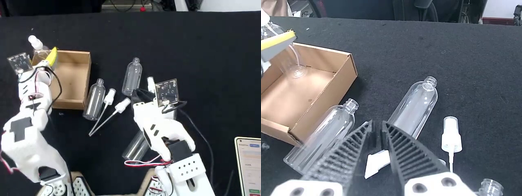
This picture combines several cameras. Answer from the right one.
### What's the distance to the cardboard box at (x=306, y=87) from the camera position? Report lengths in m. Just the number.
0.310

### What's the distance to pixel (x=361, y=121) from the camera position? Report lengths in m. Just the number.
0.260

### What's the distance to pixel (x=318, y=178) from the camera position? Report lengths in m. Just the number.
0.082

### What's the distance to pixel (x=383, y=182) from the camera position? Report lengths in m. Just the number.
0.209

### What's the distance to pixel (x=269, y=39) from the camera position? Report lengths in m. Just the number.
0.237

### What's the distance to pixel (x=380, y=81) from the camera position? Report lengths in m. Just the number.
0.301

